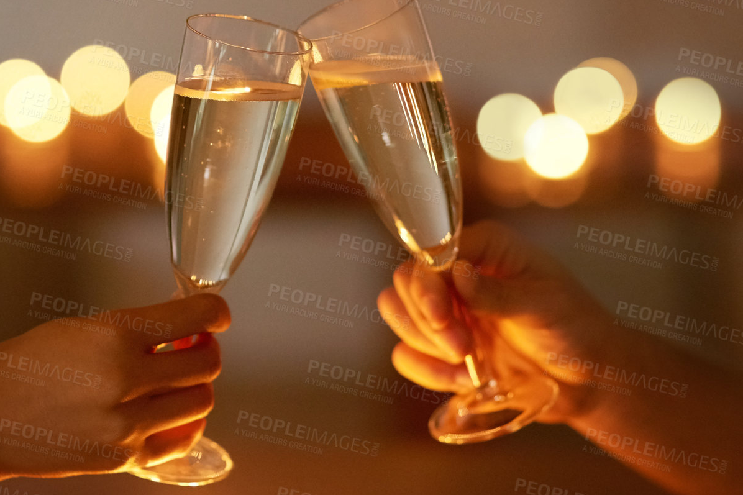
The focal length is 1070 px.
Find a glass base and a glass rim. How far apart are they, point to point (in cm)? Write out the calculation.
Glass base: pixel (492, 409), depth ~ 47.9 cm
Glass rim: pixel (251, 20), depth ~ 43.4 cm
Gap across the image ~ 20.0 cm
Depth gap = 47.9 - 43.4 = 4.5 cm
Distance = sqrt(gap across the image**2 + depth gap**2) = sqrt(20.0**2 + 4.5**2) = 20.5 cm
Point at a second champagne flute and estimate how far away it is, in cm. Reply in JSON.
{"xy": [223, 168], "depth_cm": 43.5}
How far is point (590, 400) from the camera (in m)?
0.568
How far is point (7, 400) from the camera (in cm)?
45.0
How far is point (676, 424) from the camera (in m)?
0.575
